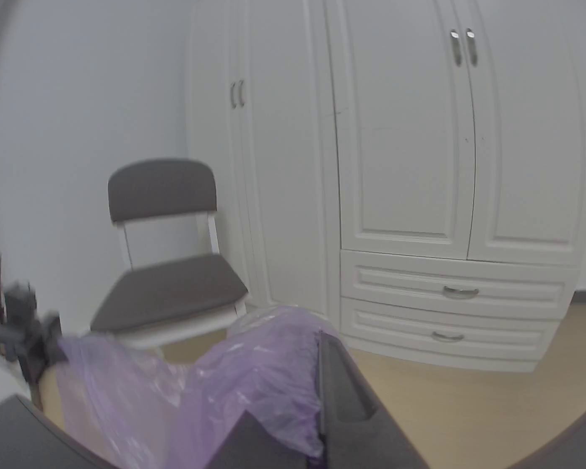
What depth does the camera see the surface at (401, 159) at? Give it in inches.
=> Somewhere near 21.5 in.
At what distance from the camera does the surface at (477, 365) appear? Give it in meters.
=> The camera is 0.553 m from the surface at (477, 365).
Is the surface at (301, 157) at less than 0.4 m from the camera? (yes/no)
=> no
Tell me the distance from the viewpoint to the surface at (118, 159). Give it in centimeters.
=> 88.9 cm from the camera.
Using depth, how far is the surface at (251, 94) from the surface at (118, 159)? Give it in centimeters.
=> About 74.8 cm apart.
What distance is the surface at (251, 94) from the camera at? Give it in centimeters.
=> It's about 73.9 cm away.
